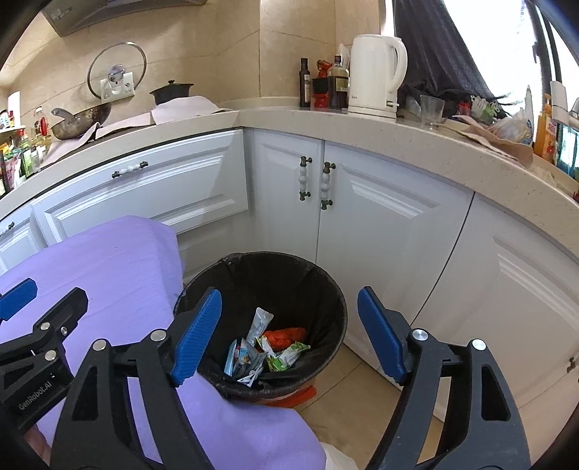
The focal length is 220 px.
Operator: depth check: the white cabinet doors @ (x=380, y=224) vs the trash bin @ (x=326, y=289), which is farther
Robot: The white cabinet doors.
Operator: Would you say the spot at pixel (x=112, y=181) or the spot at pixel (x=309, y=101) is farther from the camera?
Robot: The spot at pixel (x=309, y=101).
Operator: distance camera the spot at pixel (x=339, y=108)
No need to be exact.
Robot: ~737 mm.
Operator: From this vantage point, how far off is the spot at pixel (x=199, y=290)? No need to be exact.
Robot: ~367 mm.
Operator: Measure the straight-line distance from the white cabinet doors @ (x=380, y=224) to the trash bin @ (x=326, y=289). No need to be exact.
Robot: ~183 mm.
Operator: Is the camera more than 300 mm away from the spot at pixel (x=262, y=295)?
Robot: Yep.
